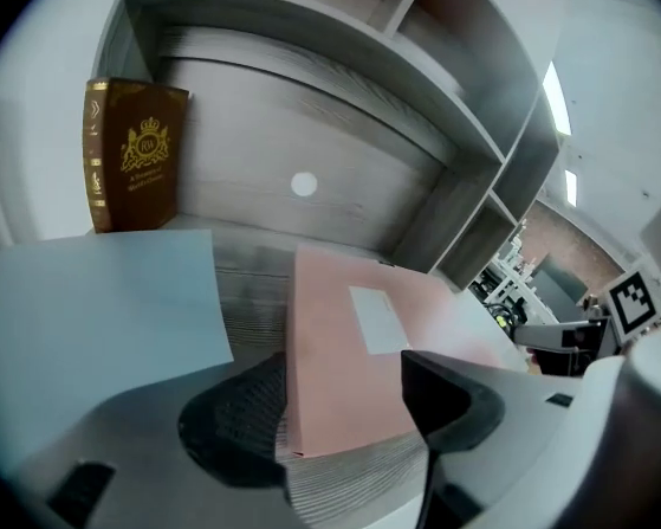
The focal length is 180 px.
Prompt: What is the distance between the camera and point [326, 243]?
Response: Around 0.42 meters

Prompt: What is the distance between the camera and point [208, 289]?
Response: Around 0.14 meters

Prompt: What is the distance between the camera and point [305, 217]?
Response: Around 0.37 meters

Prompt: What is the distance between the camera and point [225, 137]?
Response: Around 0.24 meters

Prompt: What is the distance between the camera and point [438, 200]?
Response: Around 0.37 meters

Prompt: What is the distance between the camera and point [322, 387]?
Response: Around 0.12 meters

